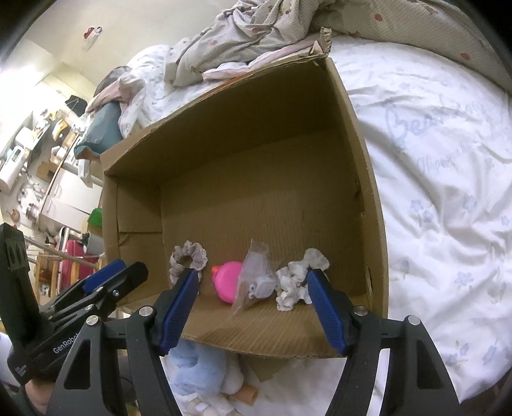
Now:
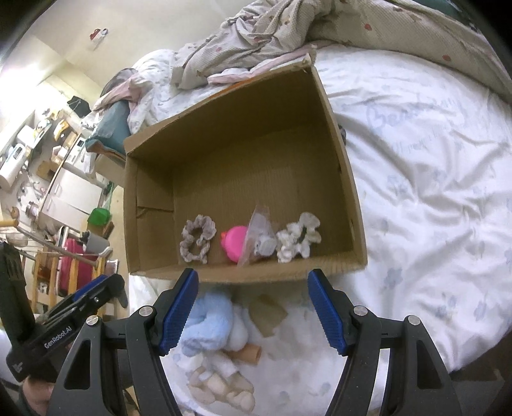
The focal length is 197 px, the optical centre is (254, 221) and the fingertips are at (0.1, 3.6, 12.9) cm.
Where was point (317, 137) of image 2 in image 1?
[330, 148]
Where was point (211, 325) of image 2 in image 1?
[202, 374]
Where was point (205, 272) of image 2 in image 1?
[195, 316]
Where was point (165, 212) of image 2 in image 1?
[152, 234]
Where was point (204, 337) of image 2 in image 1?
[196, 385]
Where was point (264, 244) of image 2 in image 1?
[261, 286]
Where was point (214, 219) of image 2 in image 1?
[205, 246]
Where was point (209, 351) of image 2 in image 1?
[203, 396]
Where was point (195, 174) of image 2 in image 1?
[184, 191]
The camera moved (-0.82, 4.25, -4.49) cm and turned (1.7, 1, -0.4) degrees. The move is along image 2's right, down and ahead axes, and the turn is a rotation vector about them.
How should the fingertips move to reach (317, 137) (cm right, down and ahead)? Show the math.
Same point in image 1: (330, 148)
Lens distortion: too large to triangulate
Estimated depth: about 23.1 cm
Right of the camera: about 8.3 cm
Down from the camera: about -11.0 cm
From the fingertips = (right, down, depth) - fingertips = (8.3, -11.0, 23.1) - (0.1, 3.6, 12.9) = (8.2, -14.6, 10.2) cm
Between the fingers? no
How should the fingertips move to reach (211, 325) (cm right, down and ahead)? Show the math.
Same point in image 1: (202, 374)
Lens distortion: too large to triangulate
Estimated depth: about 18.4 cm
Right of the camera: about -4.6 cm
Down from the camera: about 10.9 cm
From the fingertips = (right, down, depth) - fingertips = (-4.6, 10.9, 18.4) - (0.1, 3.6, 12.9) = (-4.7, 7.3, 5.5) cm
Between the fingers? no
